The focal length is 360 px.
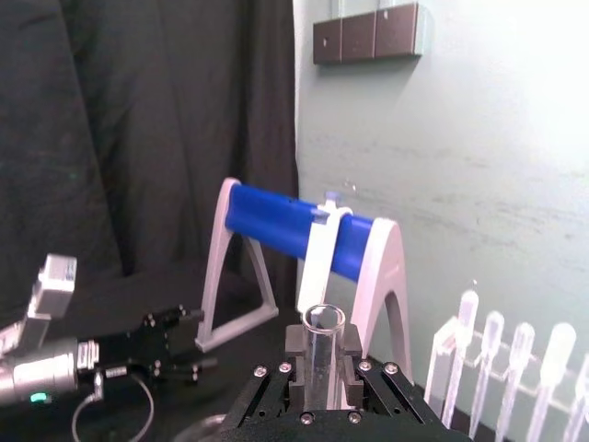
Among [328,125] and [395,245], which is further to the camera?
[328,125]

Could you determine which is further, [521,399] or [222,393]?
[521,399]

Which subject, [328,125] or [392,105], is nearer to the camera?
[392,105]

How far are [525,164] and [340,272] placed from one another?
43.2cm

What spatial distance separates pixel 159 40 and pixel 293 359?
800 mm

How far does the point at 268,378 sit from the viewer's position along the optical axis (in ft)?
0.426

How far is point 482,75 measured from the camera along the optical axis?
63.5 centimetres

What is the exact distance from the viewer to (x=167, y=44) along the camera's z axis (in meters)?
0.764

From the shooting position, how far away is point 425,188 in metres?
0.769

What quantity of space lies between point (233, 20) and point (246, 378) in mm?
760

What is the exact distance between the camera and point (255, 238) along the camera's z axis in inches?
20.45

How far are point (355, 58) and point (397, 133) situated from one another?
18.5cm

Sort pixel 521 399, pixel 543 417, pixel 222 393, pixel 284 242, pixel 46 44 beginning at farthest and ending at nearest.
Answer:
1. pixel 521 399
2. pixel 46 44
3. pixel 222 393
4. pixel 284 242
5. pixel 543 417

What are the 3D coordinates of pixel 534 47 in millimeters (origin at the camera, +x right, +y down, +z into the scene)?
(384, -278, 572)

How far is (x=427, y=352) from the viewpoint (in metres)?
0.881

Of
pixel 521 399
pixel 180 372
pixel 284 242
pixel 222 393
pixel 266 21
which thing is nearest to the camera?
pixel 180 372

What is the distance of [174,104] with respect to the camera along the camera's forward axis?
81.1cm

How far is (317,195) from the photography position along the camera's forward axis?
1030 mm

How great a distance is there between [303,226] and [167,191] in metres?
0.527

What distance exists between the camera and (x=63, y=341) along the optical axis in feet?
1.321

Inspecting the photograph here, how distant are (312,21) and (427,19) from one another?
313 mm

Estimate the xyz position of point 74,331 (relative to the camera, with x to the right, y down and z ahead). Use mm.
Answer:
(-408, 203, 667)

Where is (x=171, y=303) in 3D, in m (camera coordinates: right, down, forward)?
(-0.254, 0.170, 0.754)
